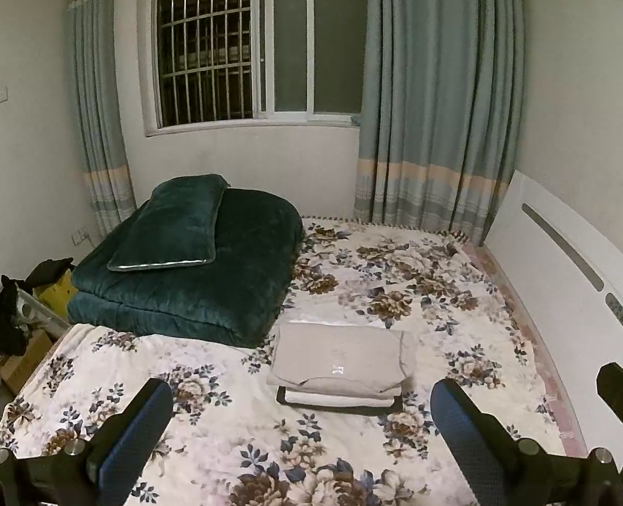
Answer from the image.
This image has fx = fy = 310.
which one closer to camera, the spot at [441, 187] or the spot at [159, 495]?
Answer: Pretty sure it's the spot at [159, 495].
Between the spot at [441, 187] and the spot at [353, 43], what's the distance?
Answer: My estimate is 1.01 meters.
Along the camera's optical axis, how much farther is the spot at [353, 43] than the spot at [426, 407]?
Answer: 0.78 meters behind.
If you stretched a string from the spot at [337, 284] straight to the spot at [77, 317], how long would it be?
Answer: Close to 1.09 meters.
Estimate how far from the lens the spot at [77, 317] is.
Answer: Looks like 1.00 meters.
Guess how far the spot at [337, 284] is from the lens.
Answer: About 1.23 meters from the camera.
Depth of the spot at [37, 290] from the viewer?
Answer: 1.39 meters from the camera.
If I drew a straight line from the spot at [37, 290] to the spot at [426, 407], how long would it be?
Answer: ~2.14 meters
